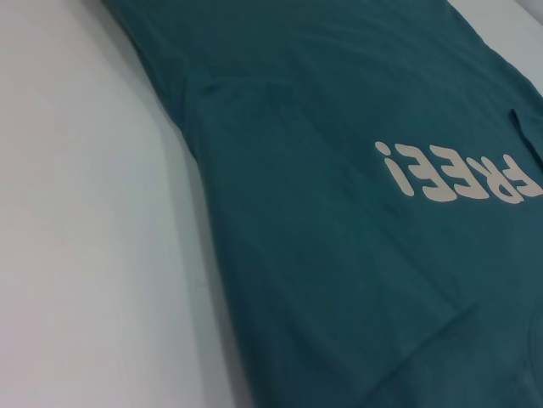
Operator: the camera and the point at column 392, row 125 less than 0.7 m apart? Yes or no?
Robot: Yes
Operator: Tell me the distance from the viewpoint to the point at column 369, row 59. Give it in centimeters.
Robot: 47.7 cm
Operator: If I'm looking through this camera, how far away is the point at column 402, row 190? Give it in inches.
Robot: 13.6 in
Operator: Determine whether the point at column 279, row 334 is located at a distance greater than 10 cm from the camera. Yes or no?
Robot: Yes
